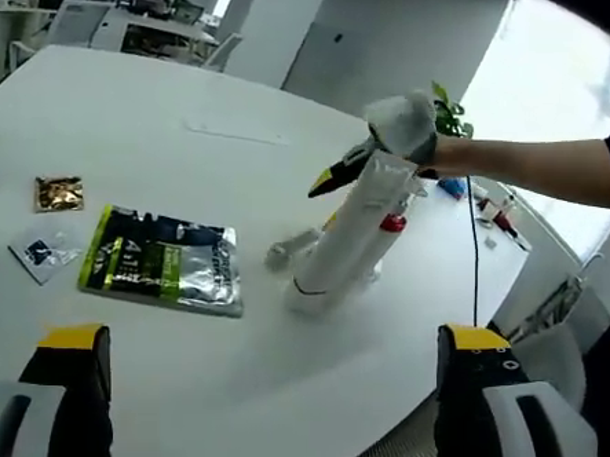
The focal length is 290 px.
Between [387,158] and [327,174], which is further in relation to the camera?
[327,174]

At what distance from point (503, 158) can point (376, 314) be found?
0.265 m

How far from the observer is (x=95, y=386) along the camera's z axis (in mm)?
63

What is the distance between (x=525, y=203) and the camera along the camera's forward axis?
1.884 metres

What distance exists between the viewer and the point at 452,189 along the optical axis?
1.187 meters

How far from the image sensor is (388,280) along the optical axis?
0.442 meters

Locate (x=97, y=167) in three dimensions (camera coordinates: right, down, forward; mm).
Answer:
(-278, -76, 312)

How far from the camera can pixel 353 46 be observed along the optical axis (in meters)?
2.965

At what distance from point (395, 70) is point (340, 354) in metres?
3.076

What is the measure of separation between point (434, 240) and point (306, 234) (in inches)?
15.49

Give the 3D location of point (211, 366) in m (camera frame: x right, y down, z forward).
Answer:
(-0.075, 0.118, 0.216)

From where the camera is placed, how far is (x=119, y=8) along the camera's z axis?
201.2 cm

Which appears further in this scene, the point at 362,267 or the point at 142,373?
the point at 362,267

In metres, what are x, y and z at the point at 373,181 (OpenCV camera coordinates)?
(0.053, -0.036, 0.218)

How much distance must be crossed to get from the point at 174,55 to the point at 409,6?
9.199 feet

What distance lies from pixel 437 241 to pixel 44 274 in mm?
740

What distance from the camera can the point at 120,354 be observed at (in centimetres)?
18.0

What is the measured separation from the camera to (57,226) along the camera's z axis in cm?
22.0

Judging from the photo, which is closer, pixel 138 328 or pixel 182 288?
pixel 138 328

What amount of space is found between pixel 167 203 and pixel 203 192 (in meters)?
0.065

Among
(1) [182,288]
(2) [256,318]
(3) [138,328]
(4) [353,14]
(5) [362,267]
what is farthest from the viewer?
(4) [353,14]

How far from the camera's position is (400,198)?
0.879 ft

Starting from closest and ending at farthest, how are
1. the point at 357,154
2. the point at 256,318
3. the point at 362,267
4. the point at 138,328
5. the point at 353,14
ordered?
1. the point at 138,328
2. the point at 256,318
3. the point at 362,267
4. the point at 357,154
5. the point at 353,14
